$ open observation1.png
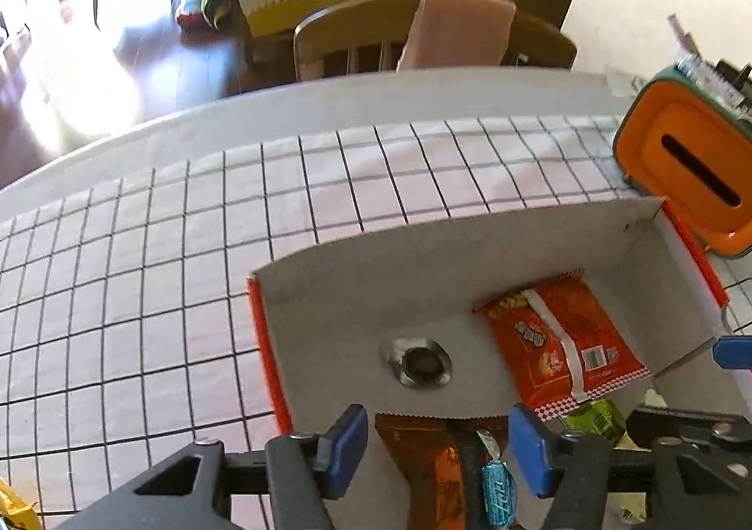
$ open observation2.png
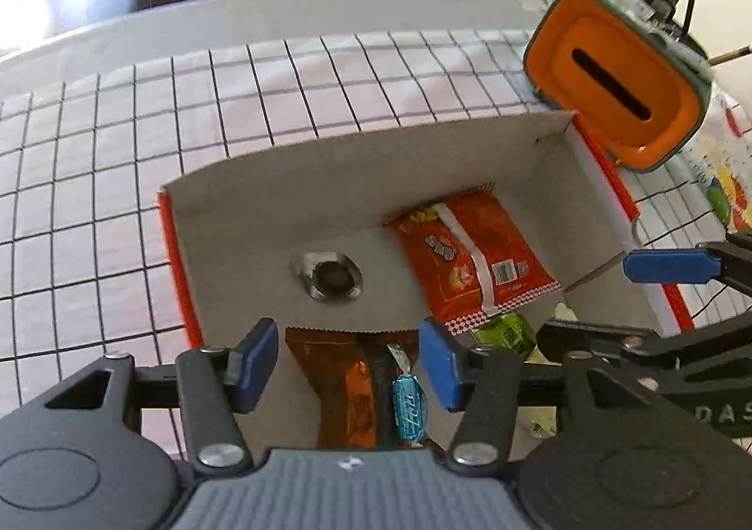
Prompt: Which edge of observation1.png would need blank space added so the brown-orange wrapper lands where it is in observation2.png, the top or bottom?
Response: Bottom

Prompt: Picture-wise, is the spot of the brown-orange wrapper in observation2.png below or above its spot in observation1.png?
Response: Above

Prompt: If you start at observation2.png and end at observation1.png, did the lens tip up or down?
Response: Up

